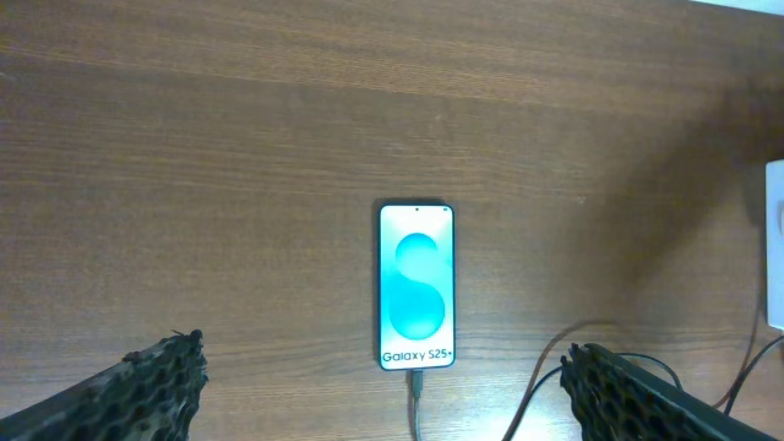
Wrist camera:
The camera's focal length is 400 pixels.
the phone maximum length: 158 millimetres
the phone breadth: 74 millimetres
